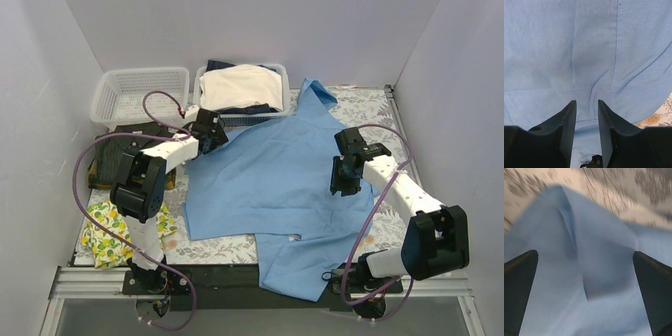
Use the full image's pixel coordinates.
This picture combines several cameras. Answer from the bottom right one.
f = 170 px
Q: Report the distance the blue shirt seen at (598, 259) lies ahead of the fingertips along the gripper's heading. In cm, please.
A: 1.7
Q: Relative to my gripper, is the blue shirt seen at (598, 259) on the left or the right?
A: right
